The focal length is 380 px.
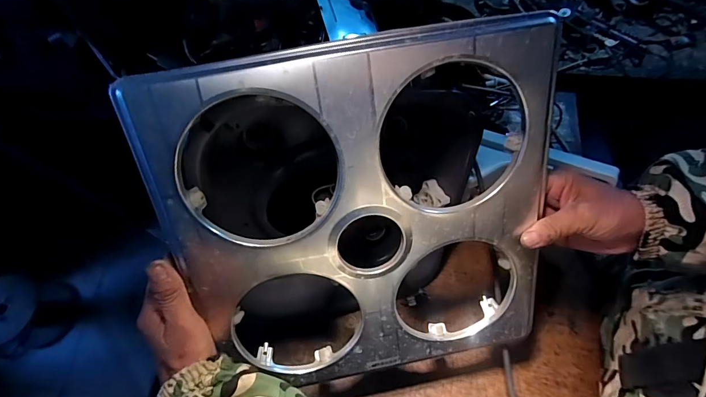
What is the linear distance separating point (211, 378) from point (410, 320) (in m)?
0.312

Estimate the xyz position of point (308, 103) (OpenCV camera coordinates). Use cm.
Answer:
(-3.5, -7.5, 30.0)

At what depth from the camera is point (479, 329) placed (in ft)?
1.434

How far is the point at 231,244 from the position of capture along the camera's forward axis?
345mm

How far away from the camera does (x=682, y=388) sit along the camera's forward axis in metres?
0.343

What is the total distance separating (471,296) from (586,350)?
0.556 feet

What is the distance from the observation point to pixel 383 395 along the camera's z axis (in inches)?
20.15

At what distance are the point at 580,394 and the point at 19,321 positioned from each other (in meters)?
1.472

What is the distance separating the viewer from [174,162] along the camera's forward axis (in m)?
0.312

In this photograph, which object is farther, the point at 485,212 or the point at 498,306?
the point at 498,306

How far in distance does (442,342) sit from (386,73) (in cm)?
30.6

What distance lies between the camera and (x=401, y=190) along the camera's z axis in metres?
0.354

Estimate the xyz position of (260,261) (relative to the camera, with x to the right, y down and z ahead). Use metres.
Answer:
(-0.087, 0.059, 0.355)

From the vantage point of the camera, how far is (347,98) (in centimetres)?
30.4

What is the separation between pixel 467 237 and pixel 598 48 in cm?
57.7

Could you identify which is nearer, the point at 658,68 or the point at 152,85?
the point at 152,85

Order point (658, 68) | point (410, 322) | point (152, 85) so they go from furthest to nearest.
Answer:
point (658, 68), point (410, 322), point (152, 85)

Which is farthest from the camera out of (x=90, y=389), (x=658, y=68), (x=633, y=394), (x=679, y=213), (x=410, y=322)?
(x=90, y=389)

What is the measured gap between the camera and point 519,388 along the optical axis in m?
0.518

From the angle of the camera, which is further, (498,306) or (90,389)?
(90,389)

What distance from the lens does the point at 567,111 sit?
695mm

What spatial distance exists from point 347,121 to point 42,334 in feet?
4.903

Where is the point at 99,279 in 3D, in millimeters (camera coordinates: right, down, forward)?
(-931, 296, 1380)
